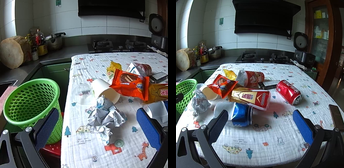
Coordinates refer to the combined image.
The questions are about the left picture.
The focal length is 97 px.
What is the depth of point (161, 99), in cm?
23.3
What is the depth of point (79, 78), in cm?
43.4
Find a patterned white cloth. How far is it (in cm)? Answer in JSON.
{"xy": [112, 160], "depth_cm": 14.8}
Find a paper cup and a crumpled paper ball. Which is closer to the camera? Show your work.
Paper cup: at (104, 90), depth ≈ 24.9 cm
Crumpled paper ball: at (104, 118), depth ≈ 21.4 cm
Comparison: 21.4 < 24.9
Closer to the camera: crumpled paper ball
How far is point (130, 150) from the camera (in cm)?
16.3
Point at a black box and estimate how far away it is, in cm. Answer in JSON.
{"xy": [158, 77], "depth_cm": 37.9}
